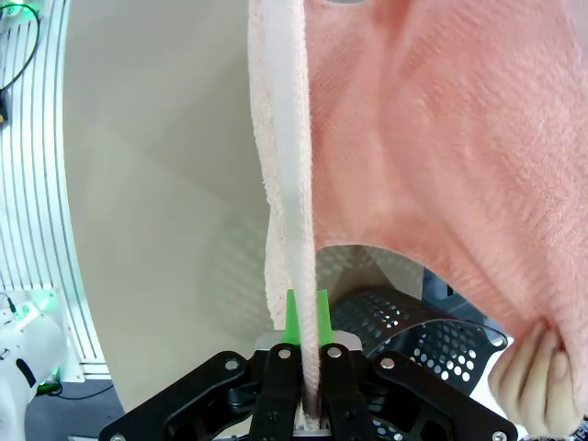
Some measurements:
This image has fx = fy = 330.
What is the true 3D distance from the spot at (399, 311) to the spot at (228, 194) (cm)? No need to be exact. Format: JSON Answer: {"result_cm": 30}
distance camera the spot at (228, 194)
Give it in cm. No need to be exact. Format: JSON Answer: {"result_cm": 49}
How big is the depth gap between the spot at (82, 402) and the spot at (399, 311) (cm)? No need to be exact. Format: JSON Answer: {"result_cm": 100}
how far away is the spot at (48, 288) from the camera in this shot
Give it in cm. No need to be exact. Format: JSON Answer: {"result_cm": 57}
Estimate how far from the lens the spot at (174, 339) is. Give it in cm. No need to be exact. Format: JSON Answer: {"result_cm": 51}
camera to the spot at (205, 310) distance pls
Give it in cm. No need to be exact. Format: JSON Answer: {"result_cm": 52}
